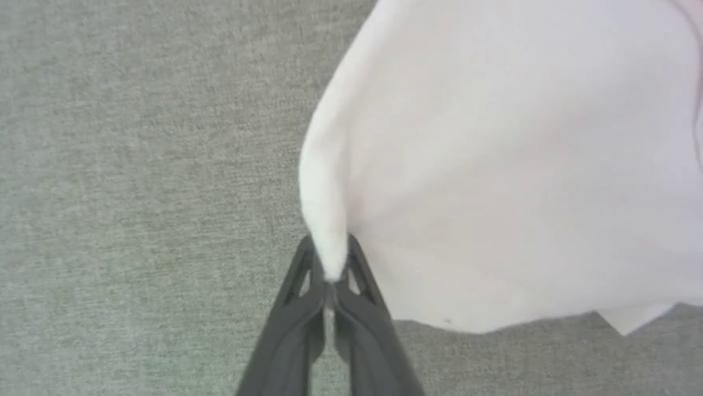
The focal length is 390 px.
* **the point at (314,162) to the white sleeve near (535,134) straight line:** 62 millimetres.
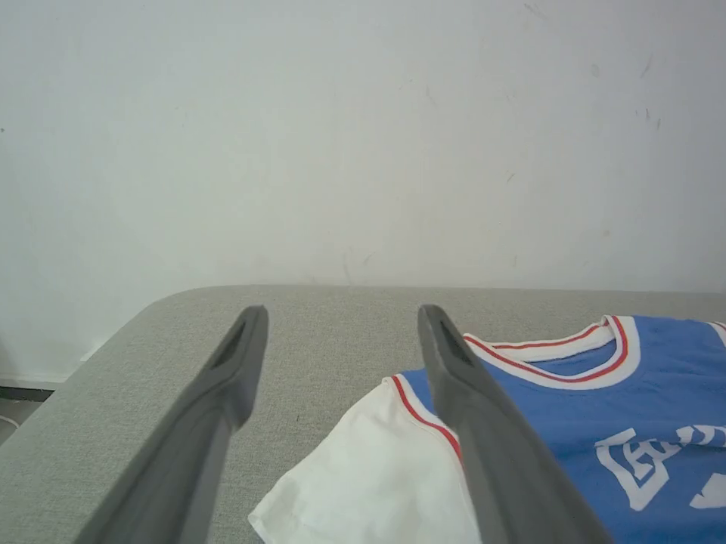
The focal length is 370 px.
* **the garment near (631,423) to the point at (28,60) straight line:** 801 millimetres.
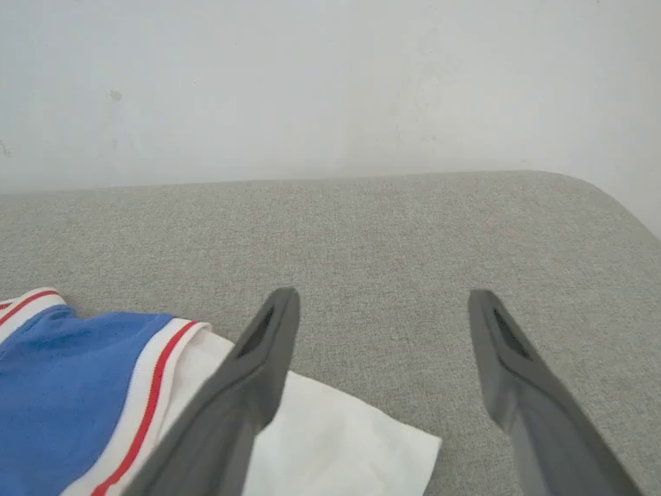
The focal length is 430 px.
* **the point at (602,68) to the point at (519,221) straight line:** 246 millimetres.
